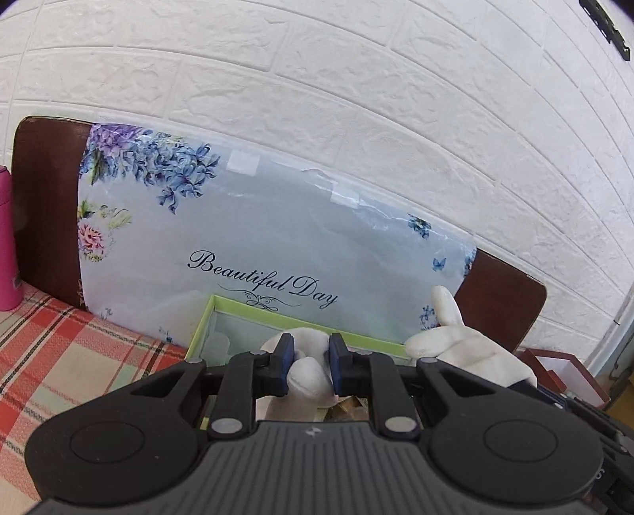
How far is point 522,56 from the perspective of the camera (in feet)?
0.769

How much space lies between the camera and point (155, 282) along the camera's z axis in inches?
12.45

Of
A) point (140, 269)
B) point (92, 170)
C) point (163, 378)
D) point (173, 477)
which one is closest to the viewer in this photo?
point (173, 477)

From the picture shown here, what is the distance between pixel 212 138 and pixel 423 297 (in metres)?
0.310

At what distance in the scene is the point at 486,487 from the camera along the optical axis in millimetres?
35

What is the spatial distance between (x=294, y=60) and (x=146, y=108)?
0.167 m

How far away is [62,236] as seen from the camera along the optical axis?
0.911 feet

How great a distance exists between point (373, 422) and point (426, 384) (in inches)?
1.19

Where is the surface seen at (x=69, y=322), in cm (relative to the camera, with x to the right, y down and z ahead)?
(-33.0, 7.4, 29.3)

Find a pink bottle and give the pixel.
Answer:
(8, 241)

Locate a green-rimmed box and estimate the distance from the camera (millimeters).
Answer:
[237, 307], 334 millimeters

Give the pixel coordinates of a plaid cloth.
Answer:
(59,349)

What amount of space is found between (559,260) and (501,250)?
0.531 feet

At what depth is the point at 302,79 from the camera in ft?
0.837

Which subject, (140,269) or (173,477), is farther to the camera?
(140,269)

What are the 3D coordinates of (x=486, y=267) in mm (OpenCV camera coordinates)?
(233, 0, 346)

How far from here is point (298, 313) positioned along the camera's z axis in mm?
348

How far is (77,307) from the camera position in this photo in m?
0.327

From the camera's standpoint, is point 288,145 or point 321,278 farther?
point 321,278

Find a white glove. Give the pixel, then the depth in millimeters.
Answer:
(455,340), 193 millimeters

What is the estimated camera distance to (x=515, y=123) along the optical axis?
279 mm
